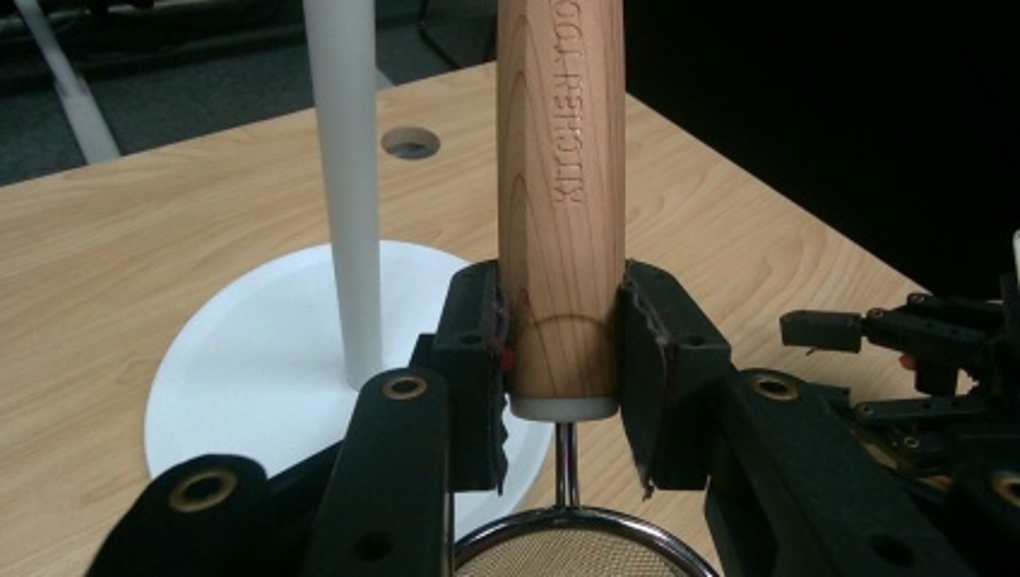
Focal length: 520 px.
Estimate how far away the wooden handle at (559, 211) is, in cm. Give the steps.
Actual size ≈ 2.4 cm
Opposite edges: (499, 211), (621, 211)
Apparent size = 621 − 499 = 122 px
Depth = focal length × actual size / apparent size = 520 × 2.4 / 122 = 10.2 cm
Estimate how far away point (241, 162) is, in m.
0.389
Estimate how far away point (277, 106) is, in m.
1.391
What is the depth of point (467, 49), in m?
1.789
